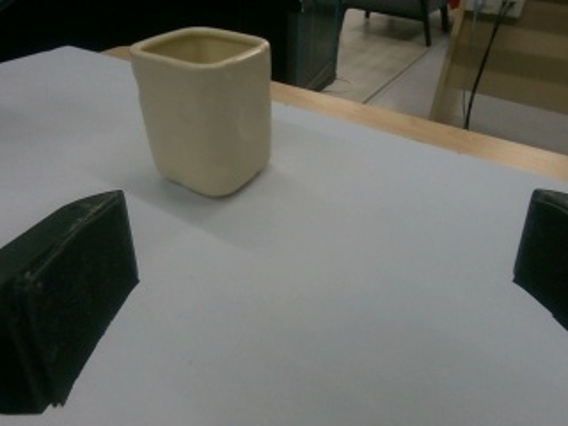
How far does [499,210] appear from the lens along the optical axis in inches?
12.07

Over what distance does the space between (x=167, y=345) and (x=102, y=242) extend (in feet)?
0.507

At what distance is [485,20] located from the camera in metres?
1.273

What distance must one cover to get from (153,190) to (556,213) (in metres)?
0.300

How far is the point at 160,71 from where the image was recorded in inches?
10.18

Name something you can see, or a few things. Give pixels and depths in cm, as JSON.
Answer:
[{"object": "cup", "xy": [205, 107], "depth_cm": 25.8}]

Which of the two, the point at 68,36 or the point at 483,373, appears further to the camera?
the point at 68,36

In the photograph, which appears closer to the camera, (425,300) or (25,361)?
(25,361)

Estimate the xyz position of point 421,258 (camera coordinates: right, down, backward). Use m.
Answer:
(0.096, 0.032, -0.266)

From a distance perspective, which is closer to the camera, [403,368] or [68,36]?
[403,368]

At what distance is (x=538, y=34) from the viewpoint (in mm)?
1221

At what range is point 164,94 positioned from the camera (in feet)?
0.883

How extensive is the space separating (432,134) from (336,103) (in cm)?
13.5

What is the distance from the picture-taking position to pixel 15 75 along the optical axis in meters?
0.512

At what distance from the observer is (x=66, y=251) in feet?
0.220

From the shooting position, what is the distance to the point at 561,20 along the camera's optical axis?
46.10 inches

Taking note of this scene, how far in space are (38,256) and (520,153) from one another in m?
0.476

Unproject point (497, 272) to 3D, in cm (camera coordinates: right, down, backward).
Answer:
(14.5, 4.0, -25.5)
